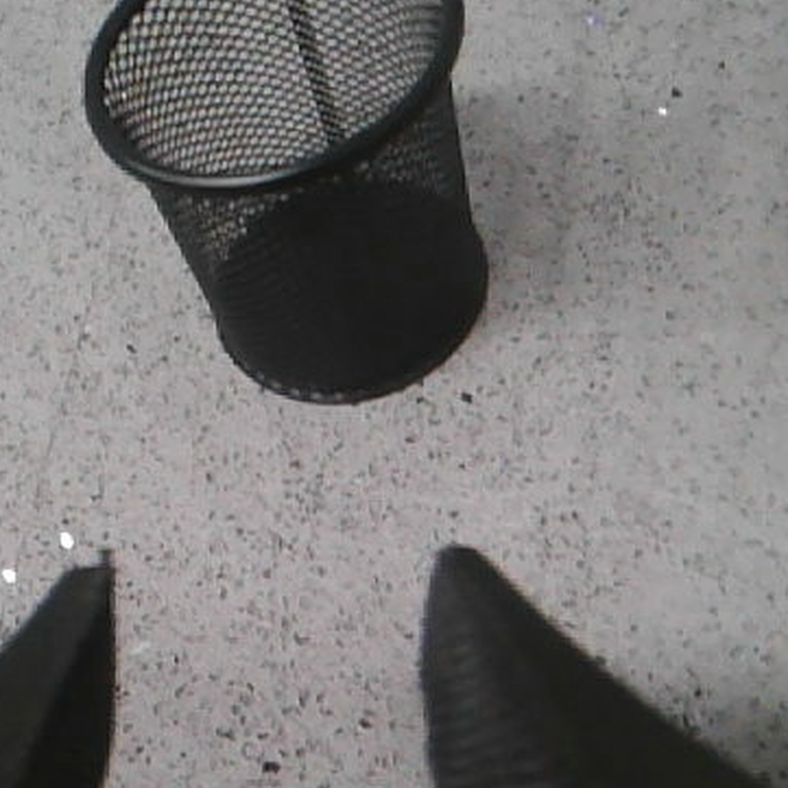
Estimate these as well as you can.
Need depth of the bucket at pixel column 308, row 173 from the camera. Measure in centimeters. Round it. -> The depth at the bucket is 22 centimeters.
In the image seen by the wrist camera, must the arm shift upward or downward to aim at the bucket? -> In image space, the end effector points at the bucket after moving up.
